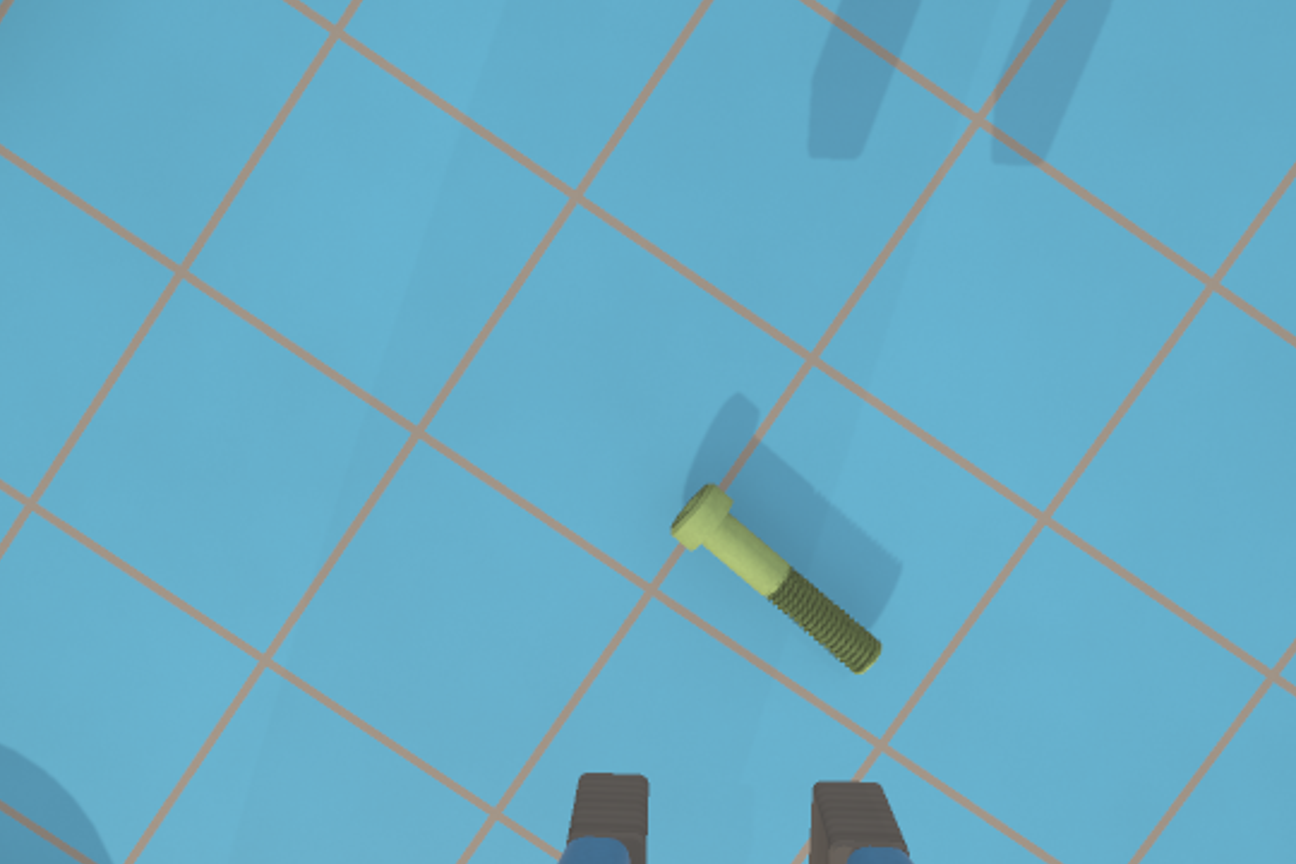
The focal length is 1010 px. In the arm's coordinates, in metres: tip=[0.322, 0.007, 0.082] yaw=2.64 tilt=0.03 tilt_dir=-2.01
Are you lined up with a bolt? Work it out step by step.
Bolt: pixel (774, 577)
Where the gripper would land: (711, 668)
Error right in the picture ≈ 0.010 m
Error up in the picture ≈ 0.021 m
Picture right, in the arm's axes = (cos(yaw), sin(yaw)) = (cos(2.64), sin(2.64)) = (-0.877, 0.481)
Picture up, in the arm's axes = (-sin(yaw), cos(yaw)) = (-0.481, -0.877)
Move = error right × picture right + error up × picture up = 0.010 × (-0.877, 0.481) + 0.021 × (-0.481, -0.877) = (-0.019, -0.014) m
New position = tip + move = (0.322, 0.007) + (-0.019, -0.014) = (0.303, -0.007) m
Distance to move = √((-0.019)² + (-0.014)²) = 0.024 m
Lined up (within 0.02 m)? 0.024 ≥ 0.02, so no
